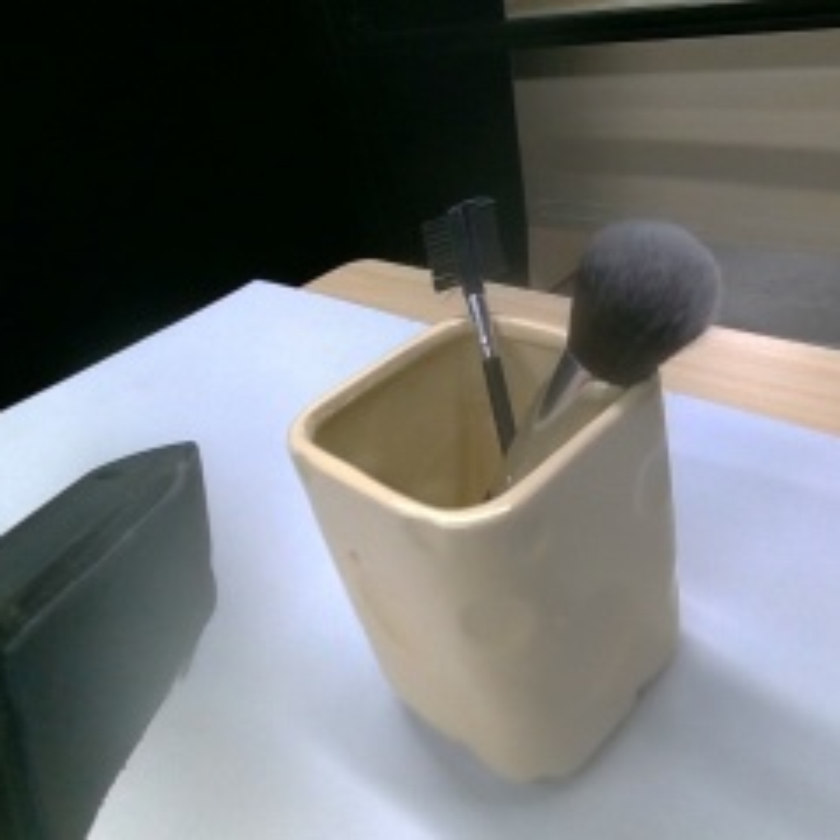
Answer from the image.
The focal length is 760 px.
Prompt: After swapping the powder brush at 645,302 with the cup, is the powder brush at 645,302 on the right or left side of the cup, as seen by the camera? Format: JSON
Response: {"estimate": "left"}

Prompt: If the robot exchanged the positions of the cup and the powder brush at 645,302, would the cup appear on the right or left of the powder brush at 645,302? Format: JSON
Response: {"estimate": "right"}

